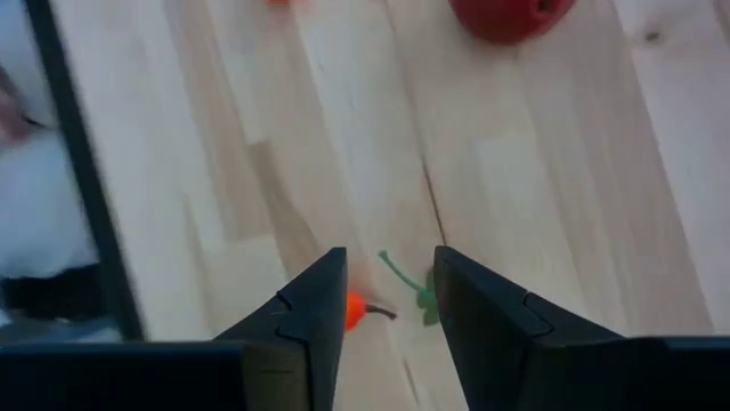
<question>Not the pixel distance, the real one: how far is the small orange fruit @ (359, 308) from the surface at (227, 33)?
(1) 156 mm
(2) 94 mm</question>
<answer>1</answer>
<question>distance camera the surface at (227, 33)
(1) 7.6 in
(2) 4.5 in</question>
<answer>1</answer>
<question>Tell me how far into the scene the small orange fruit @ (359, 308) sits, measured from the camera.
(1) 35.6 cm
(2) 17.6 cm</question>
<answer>2</answer>
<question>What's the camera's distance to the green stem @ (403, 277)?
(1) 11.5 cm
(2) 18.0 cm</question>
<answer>2</answer>
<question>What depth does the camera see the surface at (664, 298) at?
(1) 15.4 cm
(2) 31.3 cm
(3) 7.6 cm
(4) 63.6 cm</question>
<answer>1</answer>
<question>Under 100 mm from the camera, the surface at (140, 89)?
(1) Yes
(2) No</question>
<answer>2</answer>
